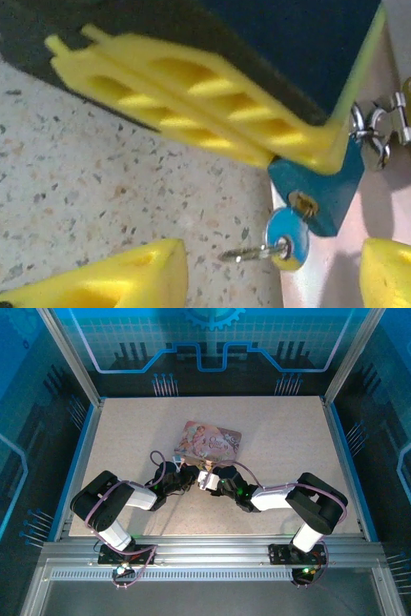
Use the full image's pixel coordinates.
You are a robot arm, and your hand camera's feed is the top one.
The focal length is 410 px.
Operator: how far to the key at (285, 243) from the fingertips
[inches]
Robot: 0.5 in.
